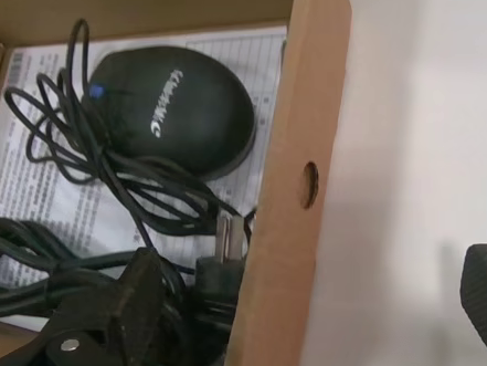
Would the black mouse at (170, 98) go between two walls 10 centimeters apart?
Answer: Yes.
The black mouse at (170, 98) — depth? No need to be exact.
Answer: The black mouse at (170, 98) sits about 8 inches away.
